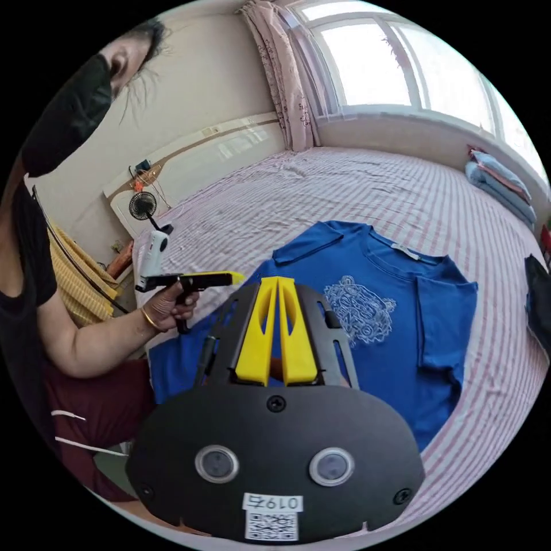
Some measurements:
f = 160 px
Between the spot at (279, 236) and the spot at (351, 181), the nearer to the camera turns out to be the spot at (279, 236).
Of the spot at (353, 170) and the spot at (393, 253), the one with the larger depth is the spot at (353, 170).
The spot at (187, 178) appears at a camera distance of 122.4cm.
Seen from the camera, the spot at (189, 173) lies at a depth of 121.8cm.
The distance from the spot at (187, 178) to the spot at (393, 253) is 171.0cm.
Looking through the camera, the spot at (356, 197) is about 58.5cm away.
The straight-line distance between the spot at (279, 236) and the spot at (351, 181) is 55.8cm.
